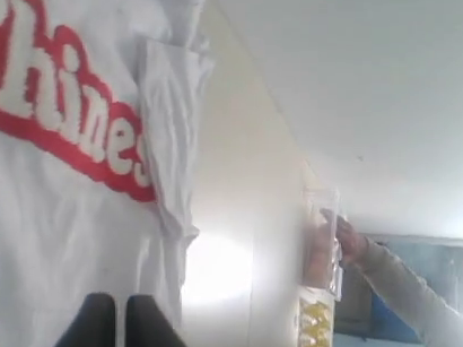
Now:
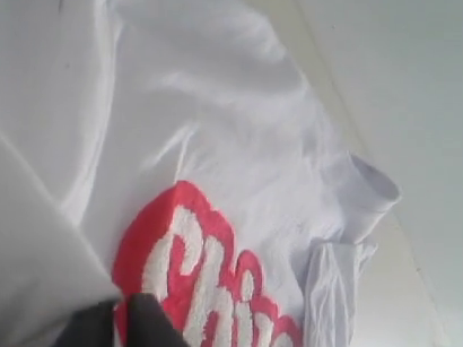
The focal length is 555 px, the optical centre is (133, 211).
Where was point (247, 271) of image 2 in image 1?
[69, 45]
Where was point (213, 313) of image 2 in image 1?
[34, 70]
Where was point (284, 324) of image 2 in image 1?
[120, 110]
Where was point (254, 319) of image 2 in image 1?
[82, 89]
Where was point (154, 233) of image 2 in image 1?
out of view
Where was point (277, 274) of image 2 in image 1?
[103, 57]
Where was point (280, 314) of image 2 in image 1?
[115, 99]
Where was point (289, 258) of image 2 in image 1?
[115, 46]
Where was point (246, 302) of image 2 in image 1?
[72, 72]
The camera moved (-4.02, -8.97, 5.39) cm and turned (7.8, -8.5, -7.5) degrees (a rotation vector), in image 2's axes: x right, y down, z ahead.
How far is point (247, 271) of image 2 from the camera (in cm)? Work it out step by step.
In image 1: (69, 45)
Lens distortion: small
Corrected for the turn = (69, 45) rotated by (-7.8, 8.5, 7.5) degrees = (169, 124)
Disparity in y = 124 - 271 = -147 px
Pixels from centre = 124 - 211 = -87 px
Depth = (focal length * move down - pixels from centre * move ahead) / disparity = (555 * (-8.97) - (-87) * 5.39) / (-147) = (-4978.35 - (-468.93)) / (-147) = -4509.42 / (-147) = 30.7 cm
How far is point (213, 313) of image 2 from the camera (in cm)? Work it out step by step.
In image 1: (34, 70)
Lens distortion: small
Corrected for the turn = (34, 70) rotated by (-7.8, 8.5, 7.5) degrees = (132, 144)
Disparity in y = 144 - 313 = -169 px
Pixels from centre = 144 - 211 = -67 px
Depth = (focal length * move down - pixels from centre * move ahead) / disparity = (555 * (-8.97) - (-67) * 5.39) / (-169) = (-4978.35 - (-361.13)) / (-169) = -4617.22 / (-169) = 27.3 cm
